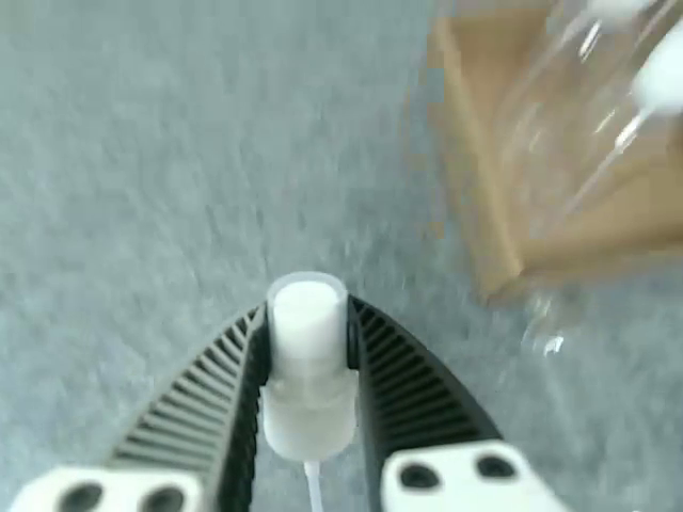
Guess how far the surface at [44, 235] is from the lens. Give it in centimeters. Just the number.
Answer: 28.6
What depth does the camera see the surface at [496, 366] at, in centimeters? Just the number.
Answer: 25.6
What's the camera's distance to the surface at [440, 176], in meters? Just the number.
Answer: 0.290
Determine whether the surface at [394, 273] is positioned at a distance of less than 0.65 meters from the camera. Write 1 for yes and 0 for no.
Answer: 1
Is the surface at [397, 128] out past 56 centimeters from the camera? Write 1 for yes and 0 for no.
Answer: 0
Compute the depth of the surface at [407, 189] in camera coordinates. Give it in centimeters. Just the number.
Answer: 28.7
